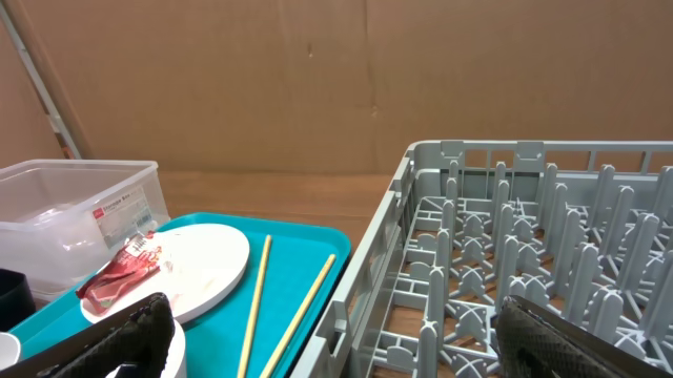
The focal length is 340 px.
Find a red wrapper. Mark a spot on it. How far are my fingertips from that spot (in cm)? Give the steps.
Where the fingertips would meet: pixel (332, 312), depth ≈ 9.5 cm
Red wrapper: pixel (131, 267), depth ≈ 40.4 cm
Ahead = object depth − fingertip depth = 40.4 − 9.5 = 30.9 cm
Right of the fingertips ≈ -24.0 cm
Down from the fingertips ≈ 6.0 cm
Distance = √(ahead² + right² + down²) = √(30.9² + (-24.0)² + 6.0²) = 39.6 cm
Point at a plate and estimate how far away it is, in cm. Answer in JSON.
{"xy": [206, 248], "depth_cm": 45.4}
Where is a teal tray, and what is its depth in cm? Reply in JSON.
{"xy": [305, 243], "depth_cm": 45.3}
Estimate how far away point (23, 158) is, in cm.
88.1
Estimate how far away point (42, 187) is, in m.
0.627
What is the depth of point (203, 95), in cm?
68.5
